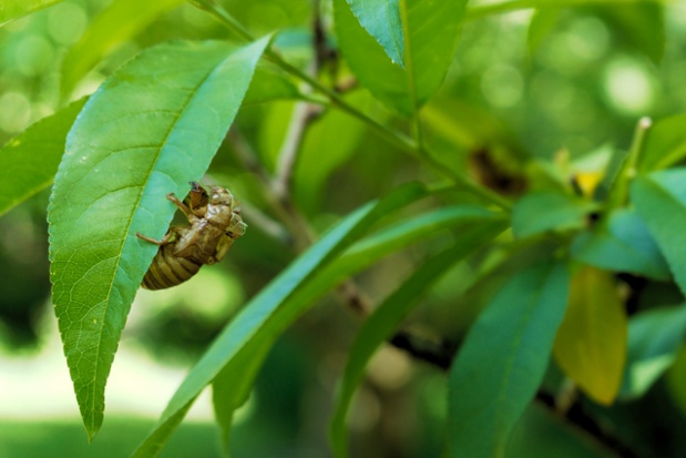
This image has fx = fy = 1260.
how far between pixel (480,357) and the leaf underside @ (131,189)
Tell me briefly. It's about 11.6 centimeters.
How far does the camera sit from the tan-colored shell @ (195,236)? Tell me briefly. That's 29.1 centimeters.
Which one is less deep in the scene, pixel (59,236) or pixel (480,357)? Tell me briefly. Pixel (59,236) is the nearer one.
